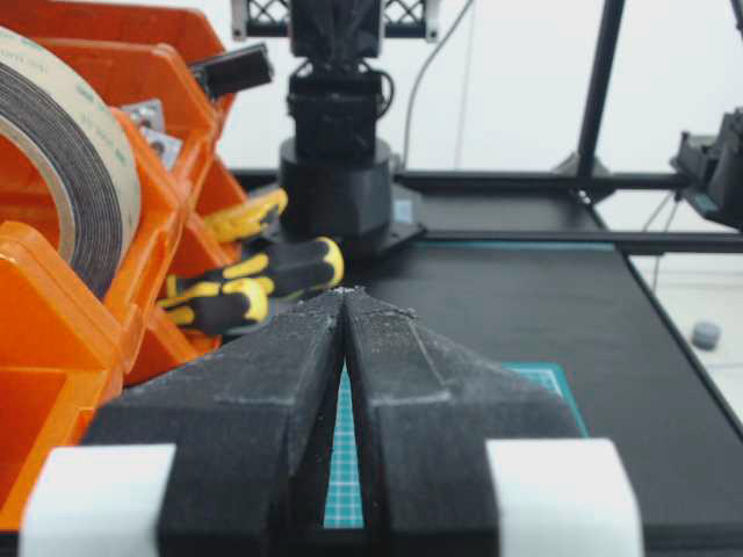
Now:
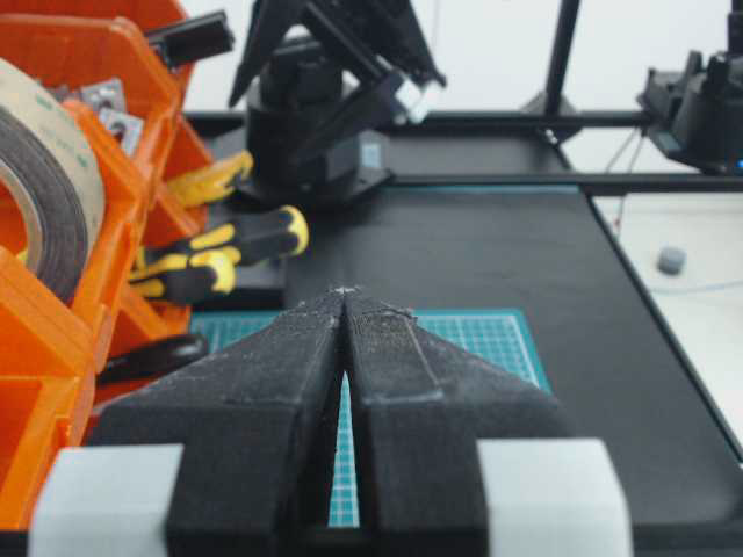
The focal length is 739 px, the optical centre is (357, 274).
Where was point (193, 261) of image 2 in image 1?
[225, 288]
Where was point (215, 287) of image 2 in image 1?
[247, 315]
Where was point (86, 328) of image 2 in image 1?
[116, 323]
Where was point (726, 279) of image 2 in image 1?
out of view
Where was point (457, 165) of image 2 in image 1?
[490, 222]
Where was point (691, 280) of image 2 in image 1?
[728, 355]
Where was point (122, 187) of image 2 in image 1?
[159, 195]
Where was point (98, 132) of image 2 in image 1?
[137, 139]
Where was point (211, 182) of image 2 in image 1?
[245, 218]
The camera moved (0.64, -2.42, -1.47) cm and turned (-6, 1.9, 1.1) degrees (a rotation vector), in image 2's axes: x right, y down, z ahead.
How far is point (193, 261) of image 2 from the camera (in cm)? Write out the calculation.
Same point in image 1: (225, 288)
Lens distortion: small
Corrected for the turn = (225, 288) rotated by (6, -1.9, -1.1) degrees = (199, 213)
Disparity in y = 213 − 261 = -48 px
Pixels from centre = 213 − 274 = -61 px
Depth = (focal length × move down − pixels from centre × move ahead) ÷ disparity = (739 × (-2.42) − (-61) × (-1.47)) ÷ (-48) = (-1788.38 − 89.67) ÷ (-48) = -1878.05 ÷ (-48) = 39.1 cm
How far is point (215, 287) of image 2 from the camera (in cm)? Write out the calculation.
Same point in image 1: (247, 315)
Lens distortion: small
Corrected for the turn = (247, 315) rotated by (6, -1.9, -1.1) degrees = (222, 240)
Disparity in y = 240 − 287 = -47 px
Pixels from centre = 240 − 274 = -34 px
Depth = (focal length × move down − pixels from centre × move ahead) ÷ disparity = (739 × (-2.42) − (-34) × (-1.47)) ÷ (-47) = (-1788.38 − 49.98) ÷ (-47) = -1838.36 ÷ (-47) = 39.1 cm
